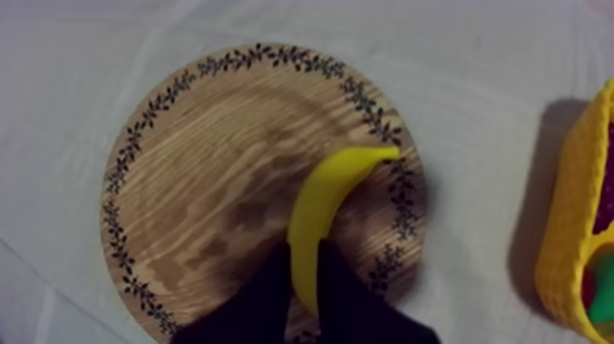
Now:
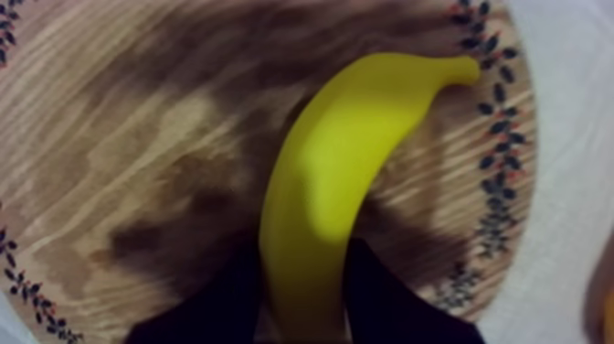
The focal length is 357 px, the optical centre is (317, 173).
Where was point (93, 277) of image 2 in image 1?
[185, 276]
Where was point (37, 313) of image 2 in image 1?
[142, 303]
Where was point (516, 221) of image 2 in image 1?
[418, 217]
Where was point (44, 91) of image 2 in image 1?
[160, 176]
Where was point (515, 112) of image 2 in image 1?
[405, 159]
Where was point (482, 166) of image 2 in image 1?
[390, 191]
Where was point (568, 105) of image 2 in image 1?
[450, 150]
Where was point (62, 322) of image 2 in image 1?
[159, 306]
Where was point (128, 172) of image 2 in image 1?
[210, 214]
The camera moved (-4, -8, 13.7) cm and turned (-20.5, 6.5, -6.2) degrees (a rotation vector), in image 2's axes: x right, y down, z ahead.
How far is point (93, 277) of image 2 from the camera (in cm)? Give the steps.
In image 1: (185, 276)
Lens distortion: too large to triangulate
Estimated depth ≈ 14.5 cm
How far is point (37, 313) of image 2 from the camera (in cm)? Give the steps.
In image 1: (142, 303)
Lens distortion: too large to triangulate
Estimated depth ≈ 14.1 cm
